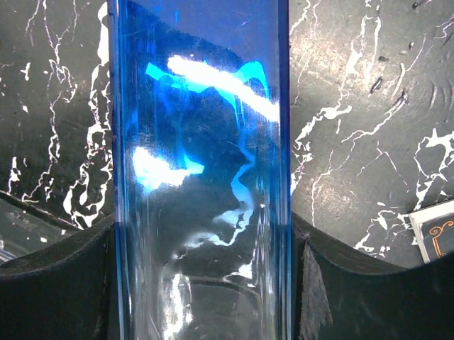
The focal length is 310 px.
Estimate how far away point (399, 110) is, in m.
0.231
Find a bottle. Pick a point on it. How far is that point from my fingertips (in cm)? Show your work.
Where the fingertips would meet: at (206, 209), depth ~ 14.9 cm
Bottle: at (201, 51), depth ~ 10.0 cm
Ahead = object depth - fingertip depth = 10.0 - 14.9 = -4.9 cm
Right of the fingertips ~ 0.1 cm
Down from the fingertips ~ -5.7 cm
Distance = sqrt(ahead**2 + right**2 + down**2) = sqrt((-4.9)**2 + 0.1**2 + (-5.7)**2) = 7.5 cm
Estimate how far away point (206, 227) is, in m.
0.103
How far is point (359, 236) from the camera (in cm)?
26.3
